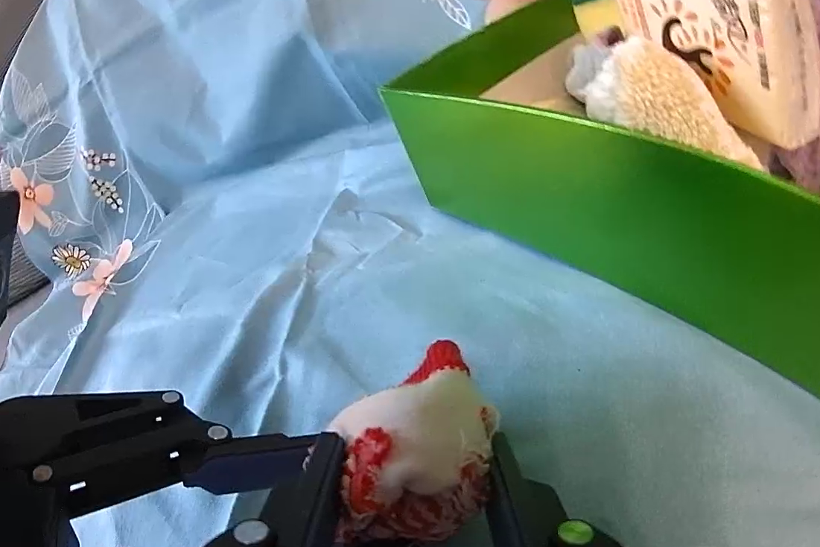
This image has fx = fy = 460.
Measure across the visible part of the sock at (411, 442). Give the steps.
Physical size ≈ 3.4 cm
Edges: (347, 447), (492, 438)
Apparent size = √((492 - 347)² + (447 - 438)²) = 145 px
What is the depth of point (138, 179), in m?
0.407
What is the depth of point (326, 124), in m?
0.341
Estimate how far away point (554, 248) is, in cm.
17.8
